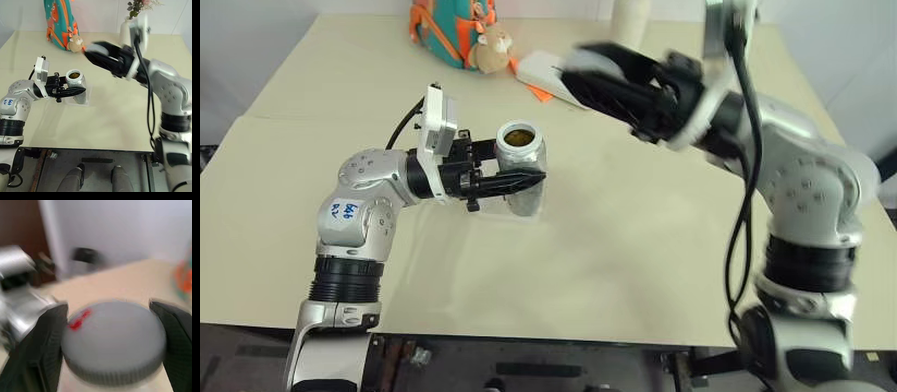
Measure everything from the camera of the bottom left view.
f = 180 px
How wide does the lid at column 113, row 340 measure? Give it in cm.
Width-wise, the lid at column 113, row 340 comes in at 4.5 centimetres.
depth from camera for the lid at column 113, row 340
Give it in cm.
In this image, the depth of the lid at column 113, row 340 is roughly 7.7 centimetres.
